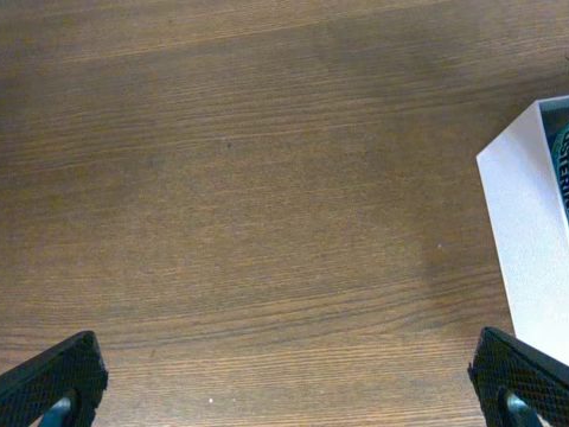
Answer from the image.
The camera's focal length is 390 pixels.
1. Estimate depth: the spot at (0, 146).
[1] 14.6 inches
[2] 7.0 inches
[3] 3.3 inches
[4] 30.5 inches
[1]
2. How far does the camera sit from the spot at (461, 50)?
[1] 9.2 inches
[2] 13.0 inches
[2]
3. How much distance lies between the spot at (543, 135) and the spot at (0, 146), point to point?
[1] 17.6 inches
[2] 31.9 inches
[1]
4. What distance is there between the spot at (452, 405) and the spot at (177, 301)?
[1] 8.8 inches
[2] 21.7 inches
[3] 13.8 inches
[1]
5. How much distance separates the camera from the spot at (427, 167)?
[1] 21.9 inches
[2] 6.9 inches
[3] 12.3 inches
[3]
